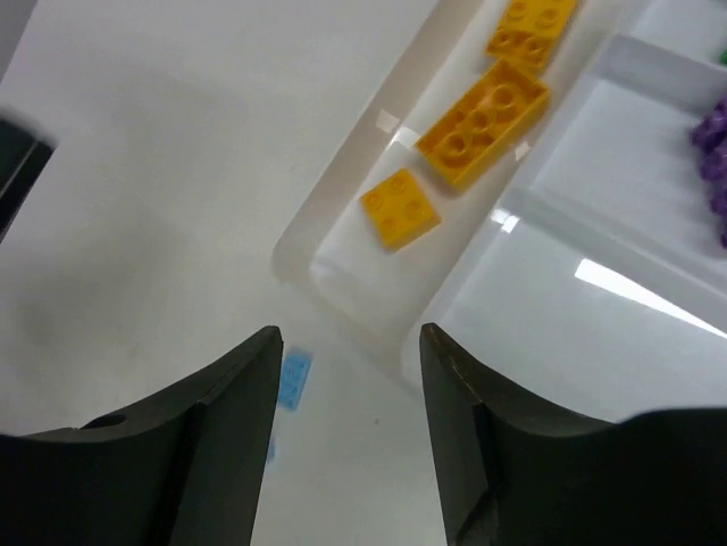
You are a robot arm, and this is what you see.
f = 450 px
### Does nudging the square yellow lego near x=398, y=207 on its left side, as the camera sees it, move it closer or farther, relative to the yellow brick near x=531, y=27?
closer

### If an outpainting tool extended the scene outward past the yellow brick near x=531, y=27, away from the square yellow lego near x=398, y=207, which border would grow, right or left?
right

